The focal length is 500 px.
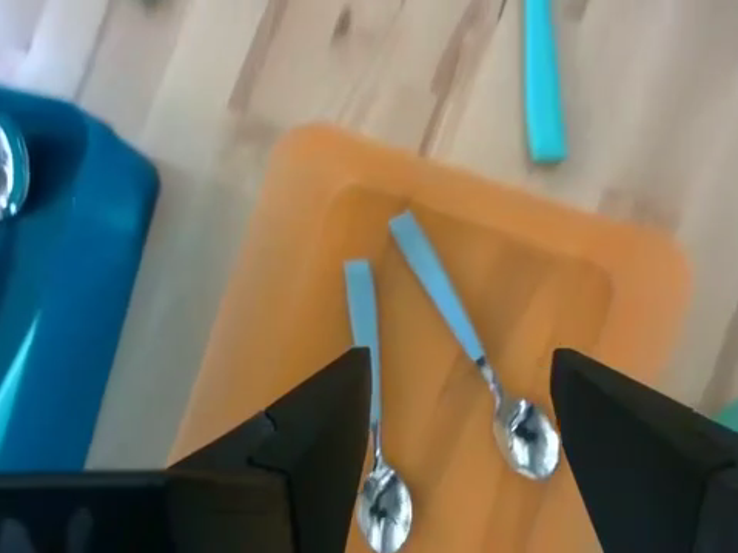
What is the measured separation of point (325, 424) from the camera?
71 mm

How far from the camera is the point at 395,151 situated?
28.4 cm

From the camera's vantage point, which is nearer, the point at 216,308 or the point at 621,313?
the point at 621,313

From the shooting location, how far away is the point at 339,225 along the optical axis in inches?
11.32

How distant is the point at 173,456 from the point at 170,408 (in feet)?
0.091

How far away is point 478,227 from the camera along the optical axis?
273mm

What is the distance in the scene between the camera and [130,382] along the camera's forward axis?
30.6 cm

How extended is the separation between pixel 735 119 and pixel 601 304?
0.407 feet

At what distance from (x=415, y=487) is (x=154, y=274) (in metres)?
0.194

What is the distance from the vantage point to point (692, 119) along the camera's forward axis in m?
0.256

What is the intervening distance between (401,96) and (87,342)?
219 mm

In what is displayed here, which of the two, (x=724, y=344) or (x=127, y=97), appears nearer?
(x=724, y=344)

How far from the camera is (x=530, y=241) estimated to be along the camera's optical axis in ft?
0.879

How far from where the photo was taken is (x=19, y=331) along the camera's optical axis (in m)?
0.320

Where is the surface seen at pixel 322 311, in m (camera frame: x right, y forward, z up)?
(-0.025, 0.287, -0.020)

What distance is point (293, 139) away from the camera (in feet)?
0.969

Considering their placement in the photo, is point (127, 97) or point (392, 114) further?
point (127, 97)

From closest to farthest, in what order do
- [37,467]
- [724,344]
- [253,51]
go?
[724,344] < [37,467] < [253,51]

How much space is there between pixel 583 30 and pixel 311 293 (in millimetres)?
212

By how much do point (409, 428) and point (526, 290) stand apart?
0.100 meters

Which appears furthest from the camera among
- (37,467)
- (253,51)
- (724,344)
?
(253,51)

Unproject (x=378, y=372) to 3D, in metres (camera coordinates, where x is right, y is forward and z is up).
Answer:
(0.006, 0.277, -0.053)

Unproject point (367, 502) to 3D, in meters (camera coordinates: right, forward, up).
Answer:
(0.000, 0.265, -0.121)
